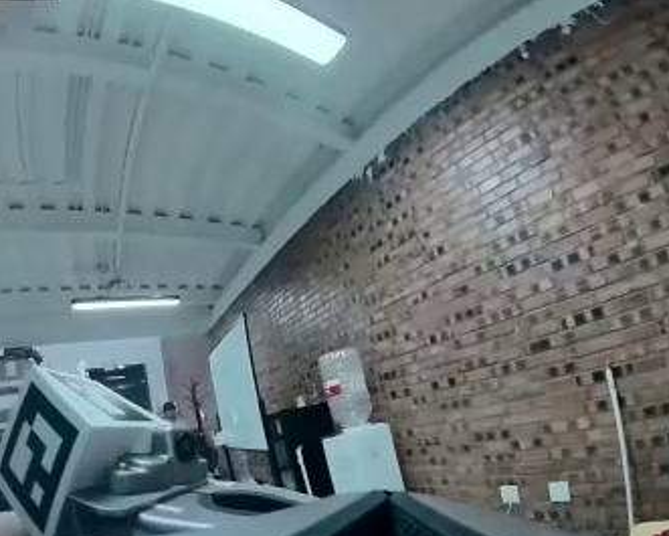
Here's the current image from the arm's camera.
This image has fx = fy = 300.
> Is the spot at pixel (409, 59) more remote from the camera than the spot at pixel (651, 456)?
A) Yes B) No
A
> Depth estimate for the spot at pixel (587, 334), please.
A) 0.53 m B) 1.52 m C) 0.31 m D) 0.90 m
D
> How far away from the viewer does the spot at pixel (376, 454) sit?
A) 0.86 m B) 1.39 m C) 0.33 m D) 0.53 m
B
> Is the spot at pixel (213, 332) nearer than 3 m to the camera or not?
A) No B) Yes
A
> Need to know how much deeper the spot at pixel (308, 164) is than the spot at pixel (144, 530).
A) 2.41 m B) 1.61 m
A
> Distance, the spot at pixel (308, 164) to the spot at pixel (651, 456)?
A) 4.17 m B) 2.75 m
B
